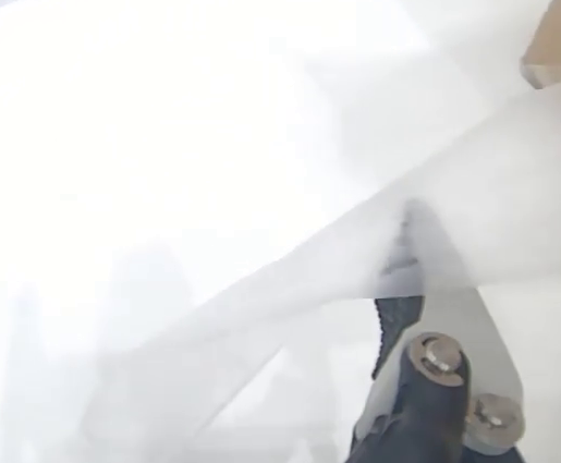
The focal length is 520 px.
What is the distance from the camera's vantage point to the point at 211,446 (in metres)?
0.189

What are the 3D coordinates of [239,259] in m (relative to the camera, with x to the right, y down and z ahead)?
(-0.016, 0.011, 0.216)

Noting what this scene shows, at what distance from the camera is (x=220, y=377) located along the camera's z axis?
0.198m

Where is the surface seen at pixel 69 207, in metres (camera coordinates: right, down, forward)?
(-0.094, -0.010, 0.224)

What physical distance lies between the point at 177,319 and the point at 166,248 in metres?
0.030

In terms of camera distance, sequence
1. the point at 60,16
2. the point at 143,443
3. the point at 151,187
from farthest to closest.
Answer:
the point at 60,16
the point at 151,187
the point at 143,443

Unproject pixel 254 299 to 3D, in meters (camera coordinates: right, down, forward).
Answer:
(-0.010, 0.026, 0.209)

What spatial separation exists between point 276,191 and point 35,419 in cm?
13.4

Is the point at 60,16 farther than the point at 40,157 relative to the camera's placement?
Yes

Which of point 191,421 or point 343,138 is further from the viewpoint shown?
point 343,138

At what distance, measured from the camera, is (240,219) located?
223mm

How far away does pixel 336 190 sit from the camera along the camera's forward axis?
0.746ft

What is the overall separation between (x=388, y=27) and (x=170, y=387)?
19.3 cm

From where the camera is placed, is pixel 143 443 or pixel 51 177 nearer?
pixel 143 443

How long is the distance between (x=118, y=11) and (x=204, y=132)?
100 mm

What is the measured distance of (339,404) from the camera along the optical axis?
0.196 m

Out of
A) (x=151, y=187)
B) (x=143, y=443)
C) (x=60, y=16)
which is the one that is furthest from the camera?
(x=60, y=16)

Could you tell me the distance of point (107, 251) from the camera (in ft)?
0.711

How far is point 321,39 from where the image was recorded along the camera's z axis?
26.0 centimetres

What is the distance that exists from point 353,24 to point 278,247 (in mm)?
123

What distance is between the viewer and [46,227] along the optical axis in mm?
221

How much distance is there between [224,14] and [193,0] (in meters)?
0.022

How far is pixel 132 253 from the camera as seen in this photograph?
0.217 meters
